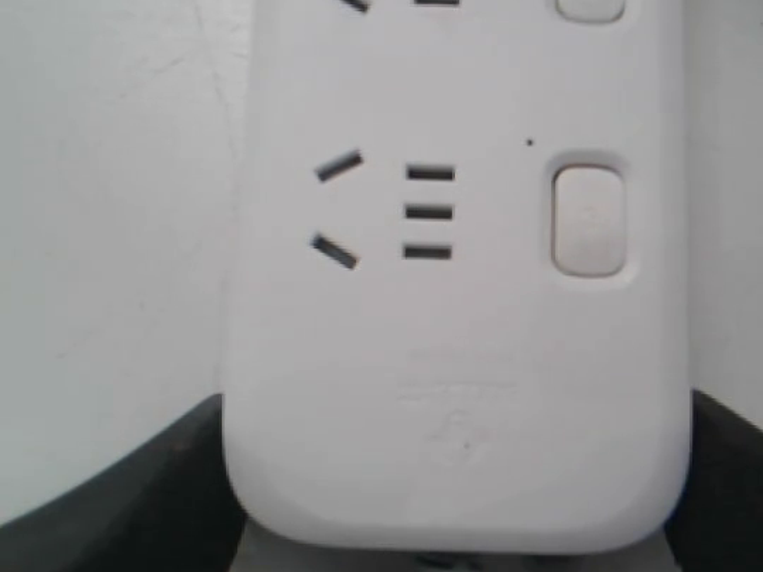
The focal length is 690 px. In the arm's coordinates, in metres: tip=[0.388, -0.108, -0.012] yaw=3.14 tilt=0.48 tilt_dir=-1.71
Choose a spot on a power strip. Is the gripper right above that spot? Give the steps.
Power strip: pixel (452, 345)
Spot straight below the gripper: (459, 470)
Gap right in the picture ≈ -0.002 m
Gap up in the picture ≈ 0.021 m
Picture right, in the arm's axes = (cos(yaw), sin(yaw)) = (cos(3.14), sin(3.14)) = (-1.000, 0.002)
Picture up, in the arm's axes = (-sin(yaw), cos(yaw)) = (-0.002, -1.000)
Move = gap right · picture right + gap up · picture up = -0.002 · (-1.000, 0.002) + 0.021 · (-0.002, -1.000) = (0.002, -0.021) m
Target = tip + move = (0.388, -0.108) + (0.002, -0.021) = (0.390, -0.129) m
Distance to move = √(0.002² + (-0.021)²) = 0.021 m
Lined up (within 0.02 m)? 0.021 ≥ 0.02, so no
